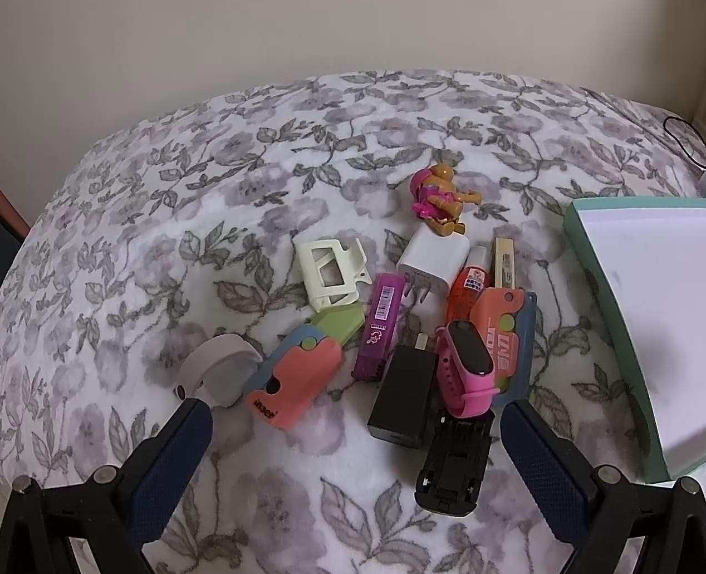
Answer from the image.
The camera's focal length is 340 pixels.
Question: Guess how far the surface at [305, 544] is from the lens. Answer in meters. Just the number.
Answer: 0.168

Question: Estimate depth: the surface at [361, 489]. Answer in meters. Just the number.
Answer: 0.184

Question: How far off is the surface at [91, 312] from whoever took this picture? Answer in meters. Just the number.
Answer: 0.303

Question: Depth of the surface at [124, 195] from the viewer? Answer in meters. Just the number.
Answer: 0.415

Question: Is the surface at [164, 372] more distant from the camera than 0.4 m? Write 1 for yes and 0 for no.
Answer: 0

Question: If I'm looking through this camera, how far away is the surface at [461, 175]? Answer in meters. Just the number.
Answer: 0.311

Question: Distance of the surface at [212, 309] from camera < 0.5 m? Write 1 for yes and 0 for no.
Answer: 1

